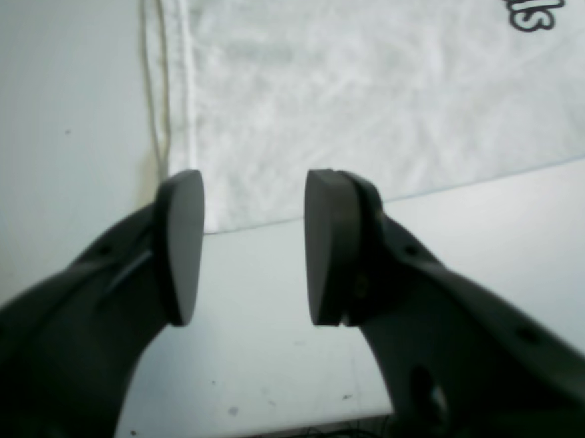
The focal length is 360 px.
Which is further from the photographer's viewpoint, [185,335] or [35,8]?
[35,8]

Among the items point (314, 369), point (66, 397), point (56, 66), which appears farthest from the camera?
point (56, 66)

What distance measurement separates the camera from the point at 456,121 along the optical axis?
22.2 centimetres

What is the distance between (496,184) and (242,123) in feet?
0.498

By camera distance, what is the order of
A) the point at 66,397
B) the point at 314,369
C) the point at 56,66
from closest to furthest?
1. the point at 66,397
2. the point at 314,369
3. the point at 56,66

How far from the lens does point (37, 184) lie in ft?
0.745

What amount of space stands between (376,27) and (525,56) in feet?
0.299

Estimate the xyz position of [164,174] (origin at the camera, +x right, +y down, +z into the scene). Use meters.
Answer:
(-0.081, -0.028, 0.222)

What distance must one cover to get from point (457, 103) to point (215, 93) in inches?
5.91

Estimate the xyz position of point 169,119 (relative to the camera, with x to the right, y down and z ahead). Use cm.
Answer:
(-8.0, -6.5, 23.0)

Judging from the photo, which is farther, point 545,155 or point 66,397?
point 545,155

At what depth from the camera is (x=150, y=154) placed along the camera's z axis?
8.93 inches

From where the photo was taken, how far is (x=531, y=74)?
0.749ft

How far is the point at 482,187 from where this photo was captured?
212mm

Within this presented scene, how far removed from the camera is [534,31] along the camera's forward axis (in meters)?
0.236

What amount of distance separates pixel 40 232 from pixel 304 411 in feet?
0.629

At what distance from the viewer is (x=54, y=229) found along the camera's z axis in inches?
8.60

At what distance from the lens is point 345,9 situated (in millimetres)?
246

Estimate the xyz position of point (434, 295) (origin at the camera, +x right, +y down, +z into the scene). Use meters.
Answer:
(0.027, 0.015, 0.073)

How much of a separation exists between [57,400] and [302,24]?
0.251m

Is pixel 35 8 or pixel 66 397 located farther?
pixel 35 8

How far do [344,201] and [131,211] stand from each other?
171 millimetres

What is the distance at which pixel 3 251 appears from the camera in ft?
0.713
